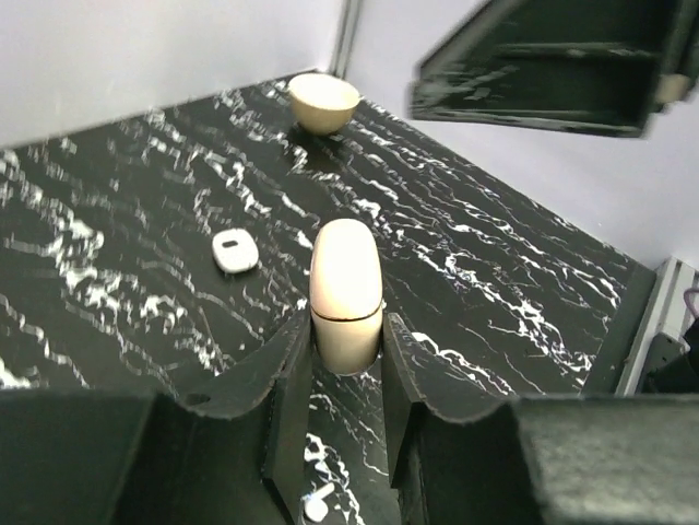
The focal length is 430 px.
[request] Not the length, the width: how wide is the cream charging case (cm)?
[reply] 2.2 centimeters
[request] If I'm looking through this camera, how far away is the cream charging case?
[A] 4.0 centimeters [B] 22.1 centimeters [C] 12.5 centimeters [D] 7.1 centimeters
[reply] C
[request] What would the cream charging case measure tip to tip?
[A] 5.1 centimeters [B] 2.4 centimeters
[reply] A
